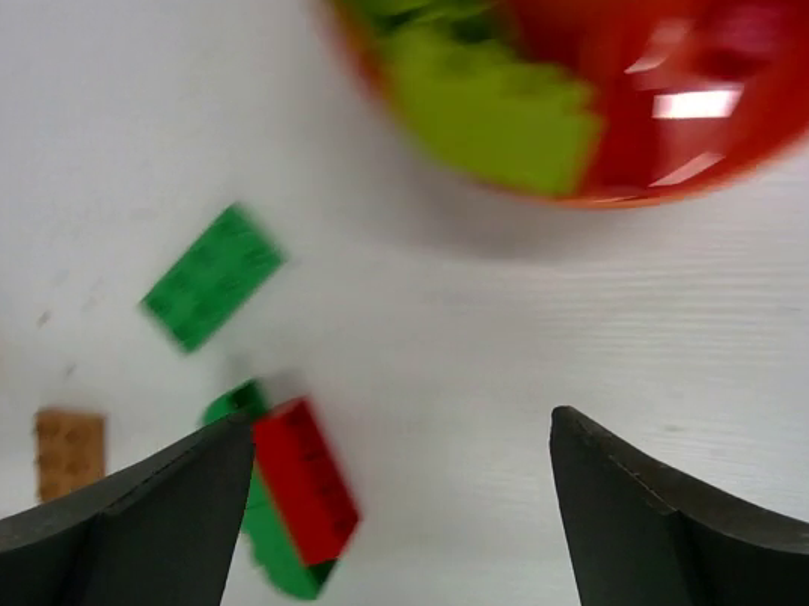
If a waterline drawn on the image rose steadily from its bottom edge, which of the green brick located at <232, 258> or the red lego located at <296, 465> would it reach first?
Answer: the red lego
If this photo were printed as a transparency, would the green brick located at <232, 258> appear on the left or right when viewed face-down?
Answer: right
